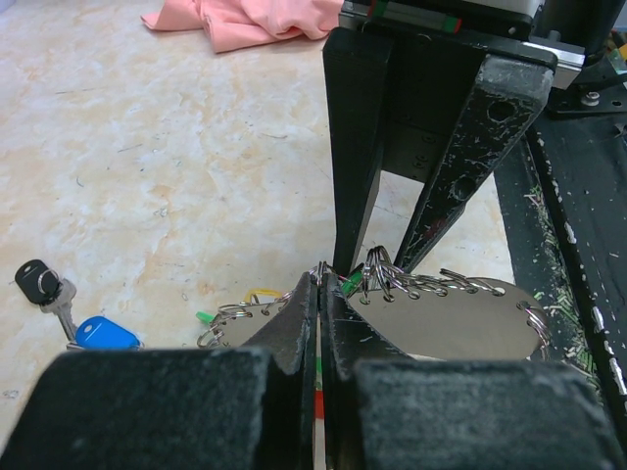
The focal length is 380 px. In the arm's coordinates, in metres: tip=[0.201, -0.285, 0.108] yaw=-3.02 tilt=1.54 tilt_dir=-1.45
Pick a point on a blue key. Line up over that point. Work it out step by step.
Blue key: pixel (99, 333)
Spot straight below the gripper: (346, 369)
Gap right in the image ~ -0.159 m
Gap up in the image ~ 0.025 m
Image right, in the arm's axes = (cos(yaw), sin(yaw)) = (cos(-3.02), sin(-3.02)) = (-0.993, -0.121)
Image up, in the arm's axes = (-sin(yaw), cos(yaw)) = (0.121, -0.993)
Move = gap right * image right + gap up * image up = -0.159 * (-0.993, -0.121) + 0.025 * (0.121, -0.993) = (0.161, -0.006) m
Target = tip + move = (0.201, -0.285) + (0.161, -0.006) = (0.362, -0.291) m
Distance to move = sqrt(0.161**2 + (-0.006)**2) = 0.161 m
Lined up to begin with (within 0.02 m)? 0.161 >= 0.02, so no
